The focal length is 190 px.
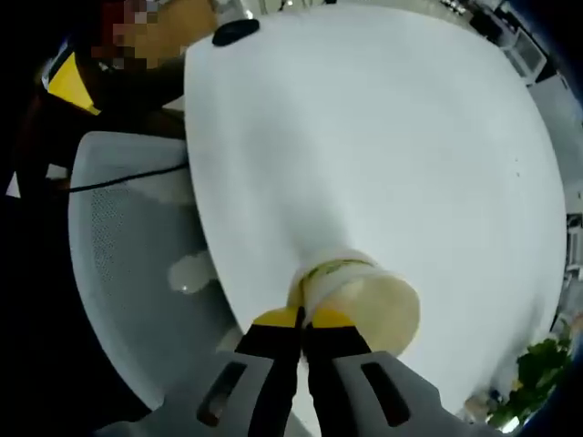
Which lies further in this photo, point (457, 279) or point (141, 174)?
point (457, 279)

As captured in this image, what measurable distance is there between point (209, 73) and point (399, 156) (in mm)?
333

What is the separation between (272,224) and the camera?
8.71 inches

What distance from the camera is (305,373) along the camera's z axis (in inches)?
8.46

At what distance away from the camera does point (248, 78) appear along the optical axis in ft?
0.74

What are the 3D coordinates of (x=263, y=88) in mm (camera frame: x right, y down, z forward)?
(-53, -189, 225)

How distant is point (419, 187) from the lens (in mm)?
211

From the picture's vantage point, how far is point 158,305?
0.581 feet

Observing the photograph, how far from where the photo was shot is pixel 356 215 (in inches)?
8.50

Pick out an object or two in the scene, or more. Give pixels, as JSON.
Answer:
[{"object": "paper cups", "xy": [357, 296]}]

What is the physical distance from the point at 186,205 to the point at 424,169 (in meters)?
0.33

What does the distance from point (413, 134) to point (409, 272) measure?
18.5cm

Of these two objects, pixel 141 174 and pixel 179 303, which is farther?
pixel 179 303

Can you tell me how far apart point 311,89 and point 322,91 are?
0.01 meters

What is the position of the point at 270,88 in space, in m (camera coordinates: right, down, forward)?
(-0.043, -0.188, 0.224)

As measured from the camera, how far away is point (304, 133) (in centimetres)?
22.0

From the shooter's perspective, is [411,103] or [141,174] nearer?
[141,174]

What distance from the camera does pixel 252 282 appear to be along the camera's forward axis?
0.22 meters
